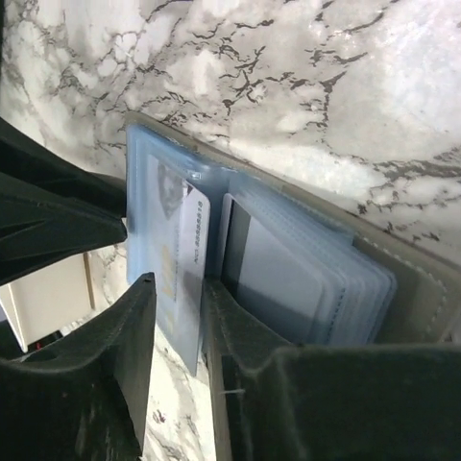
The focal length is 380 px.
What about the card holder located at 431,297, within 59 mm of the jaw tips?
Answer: No.
